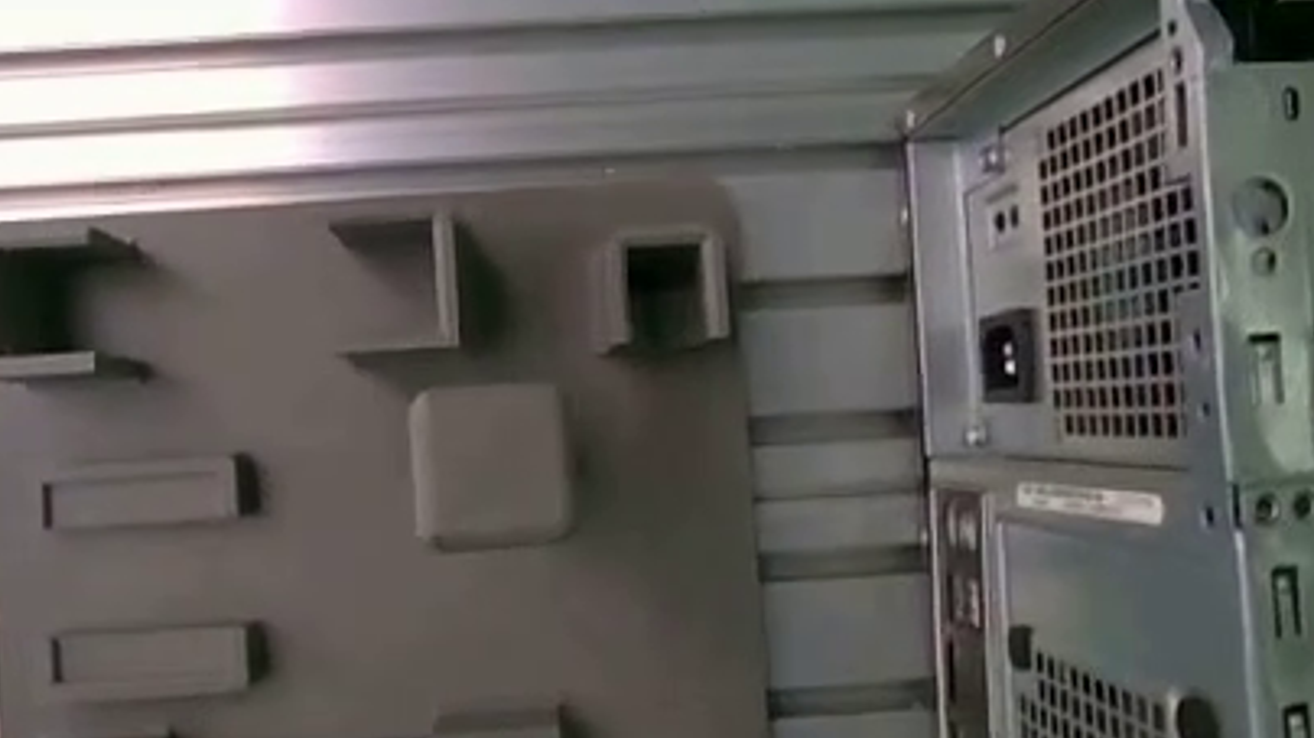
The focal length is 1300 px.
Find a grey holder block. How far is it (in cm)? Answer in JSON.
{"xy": [24, 268], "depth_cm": 35.3}
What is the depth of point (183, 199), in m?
0.38
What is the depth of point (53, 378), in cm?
36.6
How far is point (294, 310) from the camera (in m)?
0.37
